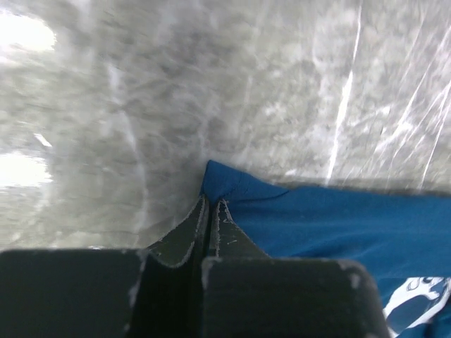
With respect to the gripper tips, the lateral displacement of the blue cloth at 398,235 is 16cm to the right.
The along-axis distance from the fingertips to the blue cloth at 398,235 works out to 3cm.
